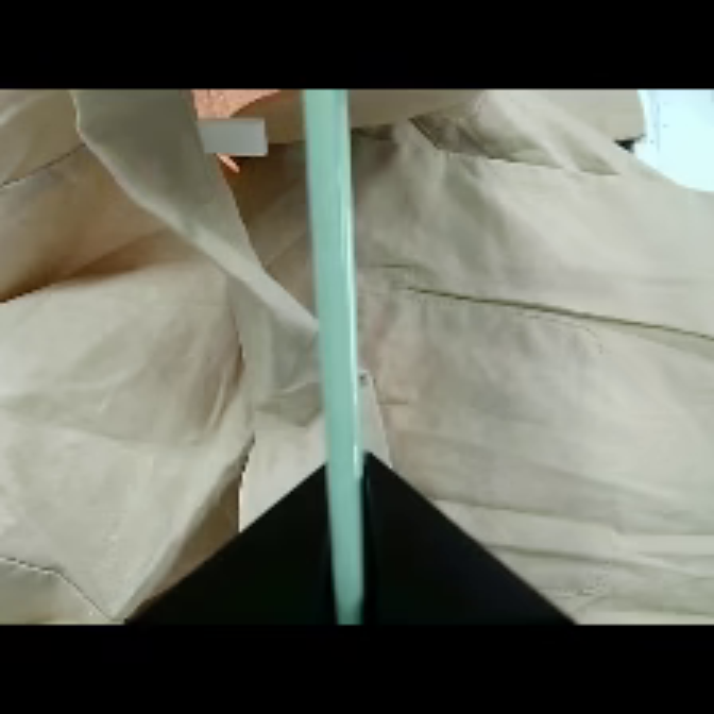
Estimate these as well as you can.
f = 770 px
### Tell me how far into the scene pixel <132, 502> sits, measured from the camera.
306 millimeters.

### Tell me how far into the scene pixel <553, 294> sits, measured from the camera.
383 millimeters.

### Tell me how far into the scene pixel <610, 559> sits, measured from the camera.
341 millimeters.

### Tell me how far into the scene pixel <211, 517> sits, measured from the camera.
308 millimeters.

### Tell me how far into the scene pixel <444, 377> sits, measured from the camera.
364 millimeters.

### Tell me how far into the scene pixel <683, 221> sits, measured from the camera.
412 millimeters.

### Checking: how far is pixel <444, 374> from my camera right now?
365 millimeters.

